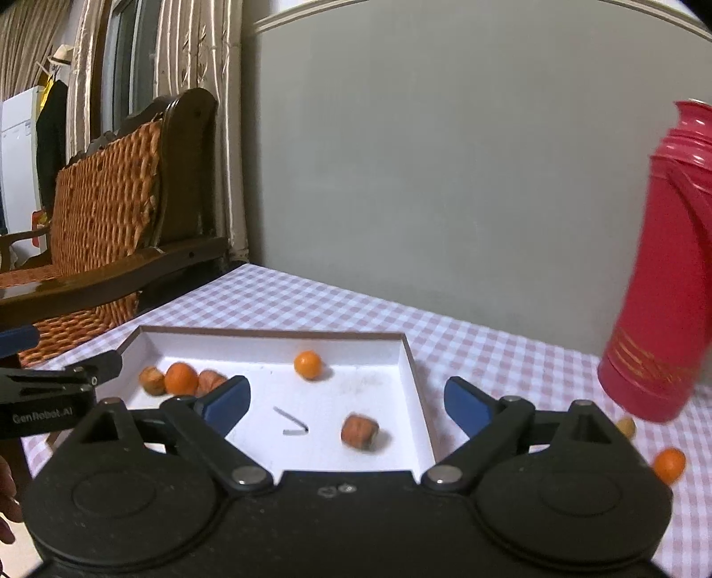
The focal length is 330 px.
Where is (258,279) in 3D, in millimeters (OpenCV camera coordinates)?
(-170, -43, 617)

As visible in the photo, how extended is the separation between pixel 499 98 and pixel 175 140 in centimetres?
58.5

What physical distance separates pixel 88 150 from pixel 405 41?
1.33 metres

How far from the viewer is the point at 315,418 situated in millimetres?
303

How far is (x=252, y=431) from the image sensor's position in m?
0.28

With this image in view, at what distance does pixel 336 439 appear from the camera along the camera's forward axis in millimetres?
280

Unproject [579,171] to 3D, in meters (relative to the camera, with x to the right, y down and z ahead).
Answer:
(0.313, -0.176, 0.342)

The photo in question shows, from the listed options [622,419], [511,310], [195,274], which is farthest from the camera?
[195,274]

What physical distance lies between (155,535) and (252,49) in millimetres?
798

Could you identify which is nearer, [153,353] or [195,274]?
[153,353]

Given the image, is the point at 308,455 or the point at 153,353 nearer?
the point at 308,455

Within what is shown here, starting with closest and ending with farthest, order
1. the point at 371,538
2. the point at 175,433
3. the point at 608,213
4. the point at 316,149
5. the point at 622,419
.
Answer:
1. the point at 371,538
2. the point at 175,433
3. the point at 622,419
4. the point at 608,213
5. the point at 316,149

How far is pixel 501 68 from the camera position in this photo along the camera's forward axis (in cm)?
34.4

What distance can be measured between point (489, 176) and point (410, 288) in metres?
0.23

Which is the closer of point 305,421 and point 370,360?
point 305,421

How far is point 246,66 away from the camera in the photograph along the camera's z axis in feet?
1.87

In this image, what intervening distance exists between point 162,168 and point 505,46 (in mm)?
647

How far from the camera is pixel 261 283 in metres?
0.60

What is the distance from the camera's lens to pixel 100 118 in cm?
128.7

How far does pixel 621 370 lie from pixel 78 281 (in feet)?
2.59

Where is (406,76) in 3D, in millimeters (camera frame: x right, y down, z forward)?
(92, -351, 425)

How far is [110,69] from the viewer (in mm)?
1181

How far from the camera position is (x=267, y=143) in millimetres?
617
